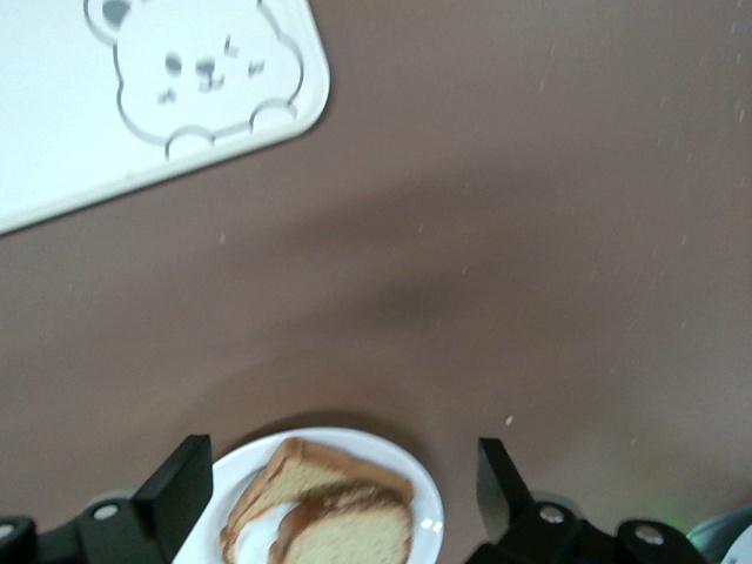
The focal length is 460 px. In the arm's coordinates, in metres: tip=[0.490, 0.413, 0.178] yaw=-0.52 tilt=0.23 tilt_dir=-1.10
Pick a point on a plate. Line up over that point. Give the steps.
Plate: pixel (236, 469)
Where the gripper would land: (313, 306)
Offset right in the image ≈ -0.063 m
Offset up in the image ≈ -0.112 m
Image right, in the arm's axes = (cos(yaw), sin(yaw)) = (cos(-0.52), sin(-0.52)) = (0.868, -0.497)
Image up, in the arm's axes = (-sin(yaw), cos(yaw)) = (0.497, 0.868)
Move = offset right × image right + offset up × image up = -0.063 × (0.868, -0.497) + (-0.112) × (0.497, 0.868) = (-0.110, -0.066) m
Target = tip + move = (0.490, 0.413) + (-0.110, -0.066) = (0.380, 0.347) m
Distance to move = √((-0.110)² + (-0.066)²) = 0.128 m
Lined up already (within 0.02 m)? 0.128 ≥ 0.02, so no
